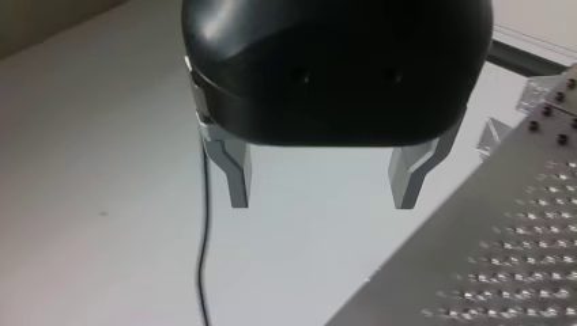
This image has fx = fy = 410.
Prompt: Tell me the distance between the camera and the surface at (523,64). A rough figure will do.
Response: Maybe 0.55 m.

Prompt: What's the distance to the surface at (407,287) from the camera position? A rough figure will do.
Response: It's 0.33 m away.

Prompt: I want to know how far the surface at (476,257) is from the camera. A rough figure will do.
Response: About 0.34 m.

